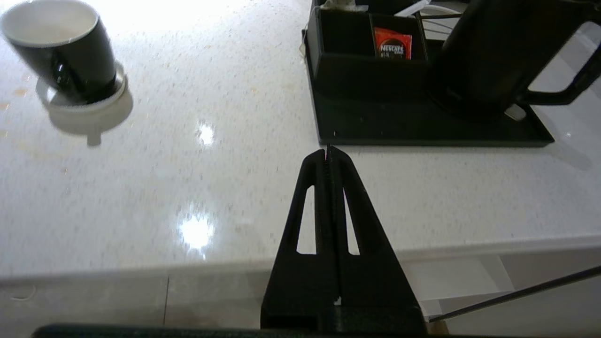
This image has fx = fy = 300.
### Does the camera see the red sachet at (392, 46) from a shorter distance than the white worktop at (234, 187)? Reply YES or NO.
NO.

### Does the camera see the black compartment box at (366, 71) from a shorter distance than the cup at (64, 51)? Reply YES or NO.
NO.

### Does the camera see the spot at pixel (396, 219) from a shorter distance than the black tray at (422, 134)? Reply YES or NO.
YES.

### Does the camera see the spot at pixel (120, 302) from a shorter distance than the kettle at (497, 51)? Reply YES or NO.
NO.

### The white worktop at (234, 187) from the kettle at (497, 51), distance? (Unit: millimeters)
About 372 mm.

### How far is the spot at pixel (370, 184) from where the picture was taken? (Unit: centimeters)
About 37.2 cm.

